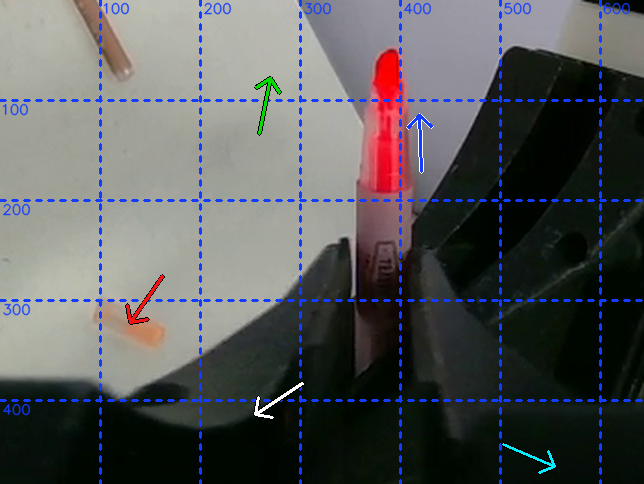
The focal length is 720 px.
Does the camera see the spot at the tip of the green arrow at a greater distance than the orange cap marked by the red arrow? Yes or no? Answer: yes
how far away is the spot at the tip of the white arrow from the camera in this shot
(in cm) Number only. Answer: 6.9
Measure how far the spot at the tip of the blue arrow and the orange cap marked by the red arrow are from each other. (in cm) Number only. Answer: 41.7
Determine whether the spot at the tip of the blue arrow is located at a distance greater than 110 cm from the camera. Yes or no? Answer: no
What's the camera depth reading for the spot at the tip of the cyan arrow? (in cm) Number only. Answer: 3.4
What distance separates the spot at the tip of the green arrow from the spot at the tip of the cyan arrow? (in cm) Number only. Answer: 58.6
